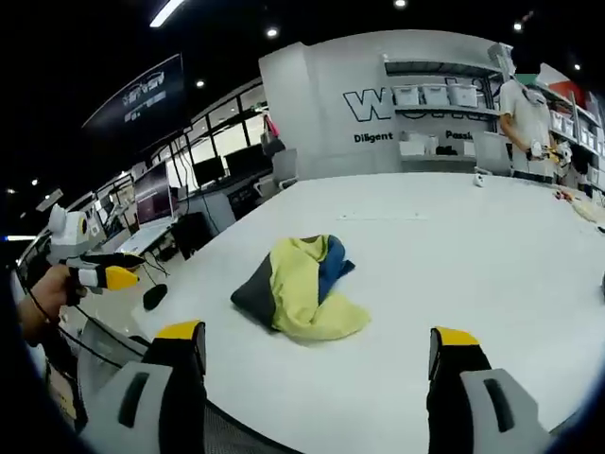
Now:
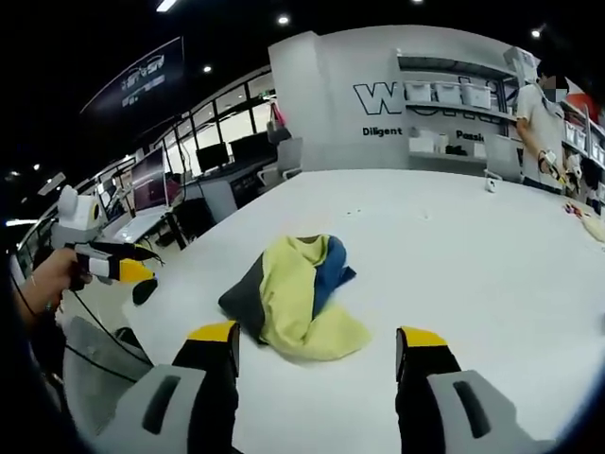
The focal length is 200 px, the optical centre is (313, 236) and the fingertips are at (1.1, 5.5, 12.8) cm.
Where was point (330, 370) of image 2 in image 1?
[335, 348]
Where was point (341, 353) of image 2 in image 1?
[346, 332]
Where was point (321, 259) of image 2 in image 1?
[323, 255]
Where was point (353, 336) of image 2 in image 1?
[355, 317]
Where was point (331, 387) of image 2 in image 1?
[338, 363]
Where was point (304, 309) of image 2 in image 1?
[311, 297]
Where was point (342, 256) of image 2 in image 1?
[341, 252]
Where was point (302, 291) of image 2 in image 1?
[308, 283]
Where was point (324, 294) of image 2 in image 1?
[327, 284]
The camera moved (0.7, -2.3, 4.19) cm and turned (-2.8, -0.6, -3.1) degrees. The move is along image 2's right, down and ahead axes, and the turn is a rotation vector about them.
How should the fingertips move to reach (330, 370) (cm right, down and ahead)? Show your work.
Match in image 1: (335, 348)
Lens distortion: too large to triangulate
Depth: about 20.9 cm
Right of the camera: about 2.1 cm
Down from the camera: about 16.7 cm
Offset = (right, down, depth) - fingertips = (2.1, 16.7, 20.9) - (1.1, 5.5, 12.8) = (1.0, 11.2, 8.1) cm
If I closed now, would that point be between the fingertips? no
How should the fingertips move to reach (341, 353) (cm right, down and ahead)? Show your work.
Match in image 1: (346, 332)
Lens distortion: too large to triangulate
Depth: about 22.3 cm
Right of the camera: about 3.6 cm
Down from the camera: about 14.9 cm
Offset = (right, down, depth) - fingertips = (3.6, 14.9, 22.3) - (1.1, 5.5, 12.8) = (2.5, 9.4, 9.5) cm
If I closed now, would that point be between the fingertips? no
